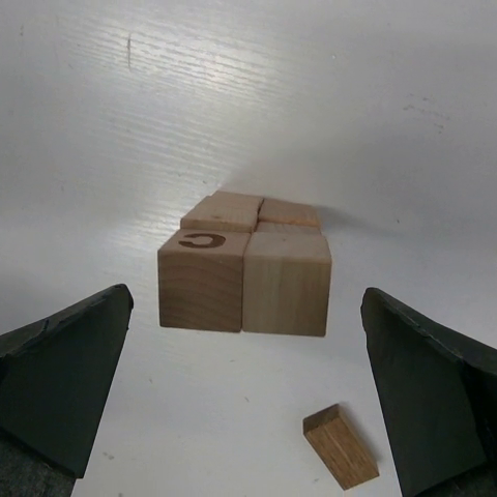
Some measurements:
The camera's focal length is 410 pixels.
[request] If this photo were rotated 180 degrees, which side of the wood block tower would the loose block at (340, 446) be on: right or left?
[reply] left
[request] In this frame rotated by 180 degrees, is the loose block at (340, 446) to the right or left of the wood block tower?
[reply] left
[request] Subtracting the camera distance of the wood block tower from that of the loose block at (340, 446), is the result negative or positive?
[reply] positive
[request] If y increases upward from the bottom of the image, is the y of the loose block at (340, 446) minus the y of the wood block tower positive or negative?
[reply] negative
